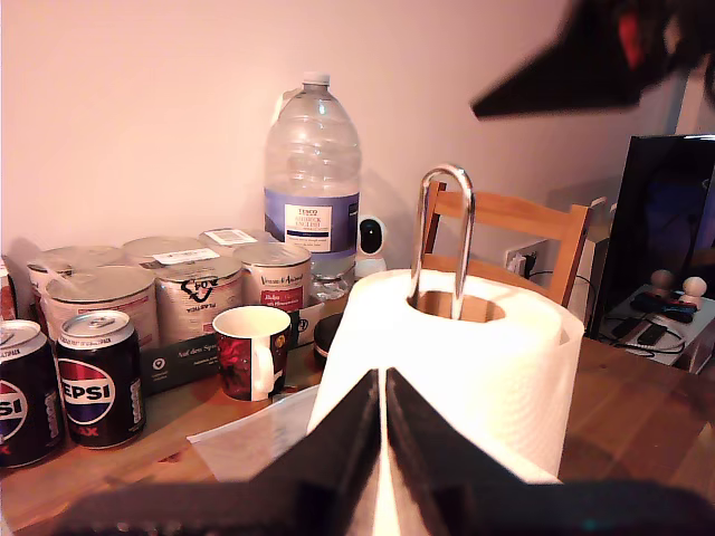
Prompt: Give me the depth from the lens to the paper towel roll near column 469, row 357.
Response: 7.9 inches.

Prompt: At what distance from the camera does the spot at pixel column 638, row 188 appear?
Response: 51.8 inches.

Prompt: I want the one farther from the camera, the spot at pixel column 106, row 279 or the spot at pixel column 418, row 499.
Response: The spot at pixel column 106, row 279.

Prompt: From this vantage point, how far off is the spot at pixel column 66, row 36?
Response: 23.1 inches.

